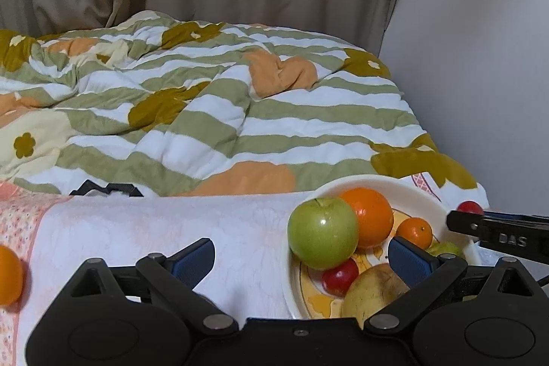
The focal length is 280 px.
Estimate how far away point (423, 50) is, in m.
0.91
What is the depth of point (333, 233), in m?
0.19
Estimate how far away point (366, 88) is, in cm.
81.0
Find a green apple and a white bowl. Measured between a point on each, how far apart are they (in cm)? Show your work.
Green apple: pixel (321, 226), depth ≈ 19.4 cm
White bowl: pixel (407, 199), depth ≈ 28.7 cm
Difference across the image ≈ 10.0 cm
Depth difference = 28.7 - 19.4 = 9.3 cm
Distance = √(difference across the image² + depth difference²) = √(10.0² + 9.3²) = 13.7 cm
